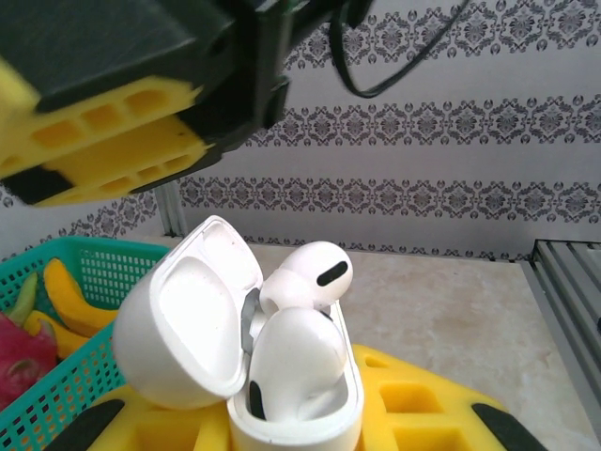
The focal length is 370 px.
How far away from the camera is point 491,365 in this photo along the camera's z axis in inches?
15.73

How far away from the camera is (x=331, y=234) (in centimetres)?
74.9

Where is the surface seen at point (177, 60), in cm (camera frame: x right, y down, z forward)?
(-2.6, -3.8, 8.2)

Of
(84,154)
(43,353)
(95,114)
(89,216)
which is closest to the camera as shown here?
(95,114)

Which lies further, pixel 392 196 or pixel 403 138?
pixel 392 196

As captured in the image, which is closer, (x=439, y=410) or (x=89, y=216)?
(x=439, y=410)

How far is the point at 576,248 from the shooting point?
1.957 feet

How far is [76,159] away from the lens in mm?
112

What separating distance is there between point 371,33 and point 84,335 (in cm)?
59.0

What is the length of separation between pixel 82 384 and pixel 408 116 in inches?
22.73

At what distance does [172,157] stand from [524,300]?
52.2 cm

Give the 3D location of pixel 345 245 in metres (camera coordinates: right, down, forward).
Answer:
(0.103, 0.035, 0.750)

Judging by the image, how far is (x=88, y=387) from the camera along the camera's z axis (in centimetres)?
35.6

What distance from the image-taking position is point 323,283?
77mm

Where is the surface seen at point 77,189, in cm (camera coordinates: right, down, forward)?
(-7.2, -1.3, 12.1)

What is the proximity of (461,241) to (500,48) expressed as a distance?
320 millimetres

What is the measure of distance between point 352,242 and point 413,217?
12.9cm

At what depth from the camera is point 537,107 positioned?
0.550m

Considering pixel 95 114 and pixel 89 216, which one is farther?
pixel 89 216

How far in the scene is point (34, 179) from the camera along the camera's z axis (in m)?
0.111

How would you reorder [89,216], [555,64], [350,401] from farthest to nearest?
[89,216] > [555,64] > [350,401]

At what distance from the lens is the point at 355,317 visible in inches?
19.52

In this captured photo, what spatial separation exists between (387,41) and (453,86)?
0.125 metres
